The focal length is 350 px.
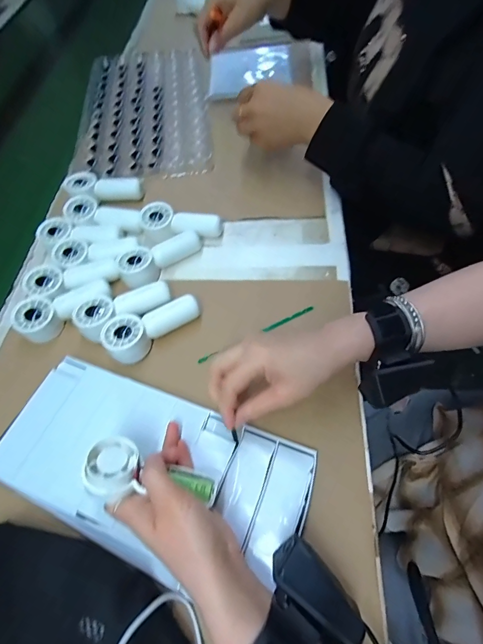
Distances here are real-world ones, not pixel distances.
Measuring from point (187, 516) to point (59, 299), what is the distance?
11.66 inches

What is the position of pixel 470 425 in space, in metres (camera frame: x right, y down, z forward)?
(0.272, 0.123, 0.412)

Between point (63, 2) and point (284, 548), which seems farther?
point (63, 2)

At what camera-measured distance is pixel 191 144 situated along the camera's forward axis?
58.6 centimetres

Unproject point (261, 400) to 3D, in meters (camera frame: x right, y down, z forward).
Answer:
(0.017, 0.068, 0.304)

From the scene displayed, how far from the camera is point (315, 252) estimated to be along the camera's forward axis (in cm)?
45.5

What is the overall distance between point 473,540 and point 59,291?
50.7 centimetres

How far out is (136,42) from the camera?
0.863 m

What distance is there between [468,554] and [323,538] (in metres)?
0.144

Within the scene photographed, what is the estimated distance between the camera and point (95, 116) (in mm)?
643

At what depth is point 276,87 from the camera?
434 millimetres

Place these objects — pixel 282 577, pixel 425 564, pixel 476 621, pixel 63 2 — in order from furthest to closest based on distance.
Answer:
pixel 63 2, pixel 425 564, pixel 476 621, pixel 282 577

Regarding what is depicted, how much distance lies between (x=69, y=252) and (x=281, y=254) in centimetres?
27.9

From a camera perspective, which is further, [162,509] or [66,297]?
[66,297]

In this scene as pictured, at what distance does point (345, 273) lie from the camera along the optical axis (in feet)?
1.424

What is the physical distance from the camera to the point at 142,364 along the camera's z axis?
39.3 cm

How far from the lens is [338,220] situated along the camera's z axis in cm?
47.8

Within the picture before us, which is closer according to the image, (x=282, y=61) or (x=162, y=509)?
(x=162, y=509)

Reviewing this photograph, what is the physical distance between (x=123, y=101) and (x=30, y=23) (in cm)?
87.4

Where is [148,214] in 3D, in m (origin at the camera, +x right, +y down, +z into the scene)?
(-0.128, -0.148, 0.479)

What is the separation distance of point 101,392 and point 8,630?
0.191 meters

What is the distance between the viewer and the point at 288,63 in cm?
68.2

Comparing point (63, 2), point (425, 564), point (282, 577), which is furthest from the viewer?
point (63, 2)
